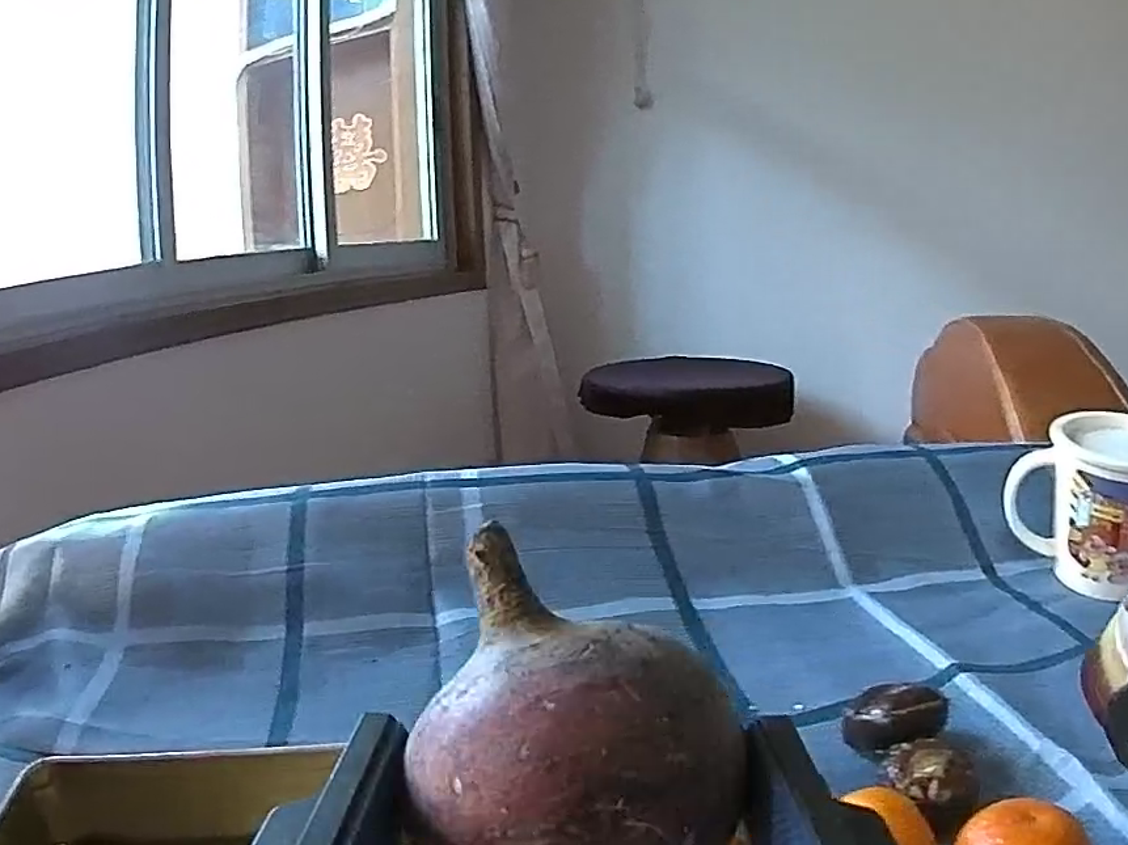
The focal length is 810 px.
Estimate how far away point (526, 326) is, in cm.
252.3
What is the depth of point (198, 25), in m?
1.35
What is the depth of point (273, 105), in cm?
164.2
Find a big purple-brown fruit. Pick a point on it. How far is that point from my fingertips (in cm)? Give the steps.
Where the fingertips would meet: at (566, 734), depth ≈ 13.1 cm
Big purple-brown fruit: at (578, 765), depth ≈ 9.2 cm
Forward = object depth - fingertip depth = 9.2 - 13.1 = -3.9 cm
Right of the fingertips ≈ 0.1 cm
Down from the fingertips ≈ -0.6 cm
Total distance = sqrt(forward^2 + right^2 + down^2) = sqrt((-3.9)^2 + 0.1^2 + (-0.6)^2) = 3.9 cm
